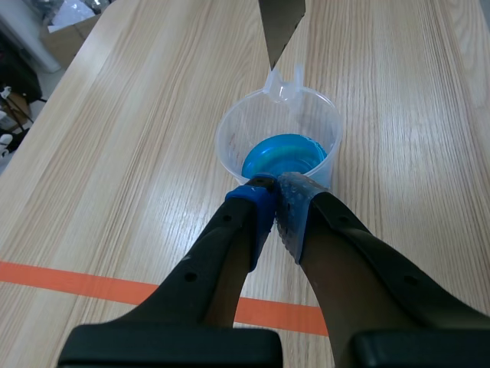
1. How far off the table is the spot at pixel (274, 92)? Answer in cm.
8.2 cm.
